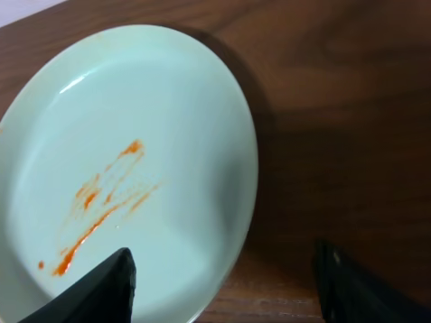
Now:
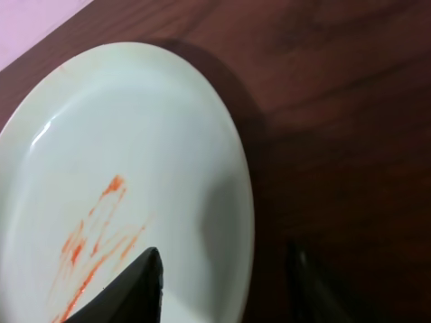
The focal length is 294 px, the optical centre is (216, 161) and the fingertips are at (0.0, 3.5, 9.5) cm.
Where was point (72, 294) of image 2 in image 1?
[82, 233]
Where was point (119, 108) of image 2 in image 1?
[145, 82]
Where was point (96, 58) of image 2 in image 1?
[131, 34]
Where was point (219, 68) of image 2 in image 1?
[242, 67]
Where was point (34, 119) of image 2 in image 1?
[61, 76]
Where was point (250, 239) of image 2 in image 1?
[250, 209]
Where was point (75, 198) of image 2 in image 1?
[93, 153]
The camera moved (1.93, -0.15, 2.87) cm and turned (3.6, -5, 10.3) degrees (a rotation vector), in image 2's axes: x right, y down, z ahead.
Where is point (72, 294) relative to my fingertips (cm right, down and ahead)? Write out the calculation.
In image 1: (82, 233)
Lens distortion: small
Corrected for the turn = (82, 233) rotated by (-3.6, 5, -10.3) degrees = (126, 270)
Shift in x = 126 - 72 = 54 px
Pixels from centre = 126 - 216 = -90 px
Depth = (focal length · move right - pixels from centre · move ahead) / shift = (294 · 1.93 - (-90) · 2.87) / 54 = (567.42 - (-258.3)) / 54 = 825.72 / 54 = 15.3 cm
Right of the camera = (x - centre x) · depth / focal length = (72 - 216) · 15.3 / 294 = -7.5 cm
Down from the camera = (y - centre y) · depth / focal length = (294 - 161) · 15.3 / 294 = 6.9 cm
From the fingertips = (right, down, depth) - fingertips = (-7.5, 6.9, 15.3) - (0.0, 3.5, 9.5) = (-7.5, 3.4, 5.8) cm
Between the fingers? no
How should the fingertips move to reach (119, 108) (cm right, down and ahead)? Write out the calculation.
In image 1: (145, 82)
Lens distortion: small
Corrected for the turn = (145, 82) rotated by (-3.6, 5, -10.3) degrees = (161, 114)
Shift in x = 161 - 119 = 42 px
Pixels from centre = 161 - 216 = -55 px
Depth = (focal length · move right - pixels from centre · move ahead) / shift = (294 · 1.93 - (-55) · 2.87) / 42 = (567.42 - (-157.85)) / 42 = 725.27 / 42 = 17.3 cm
Right of the camera = (x - centre x) · depth / focal length = (119 - 216) · 17.3 / 294 = -5.7 cm
Down from the camera = (y - centre y) · depth / focal length = (108 - 161) · 17.3 / 294 = -3.1 cm
From the fingertips = (right, down, depth) - fingertips = (-5.7, -3.1, 17.3) - (0.0, 3.5, 9.5) = (-5.7, -6.6, 7.8) cm
Between the fingers? no
